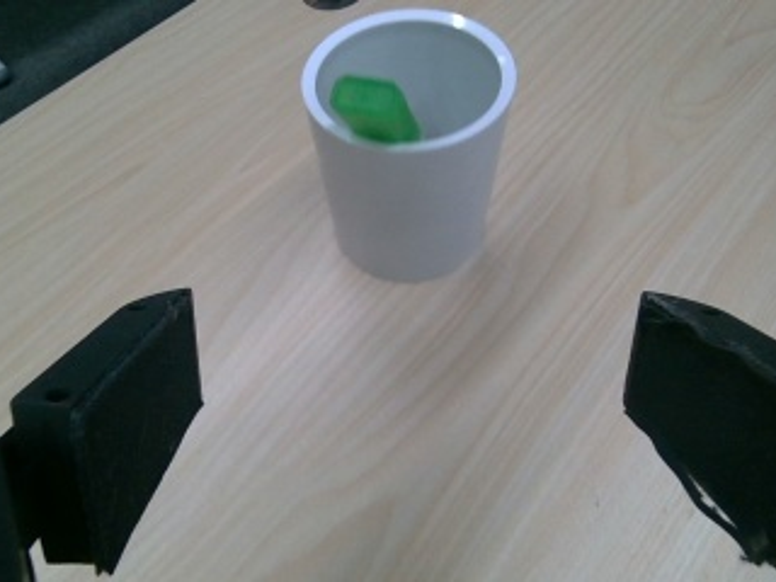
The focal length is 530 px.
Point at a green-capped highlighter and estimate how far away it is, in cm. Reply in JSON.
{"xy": [367, 100], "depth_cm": 18.7}
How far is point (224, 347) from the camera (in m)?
0.265
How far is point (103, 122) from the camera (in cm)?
35.9
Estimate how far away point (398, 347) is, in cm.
25.7
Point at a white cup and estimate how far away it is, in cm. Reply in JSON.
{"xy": [406, 187], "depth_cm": 20.9}
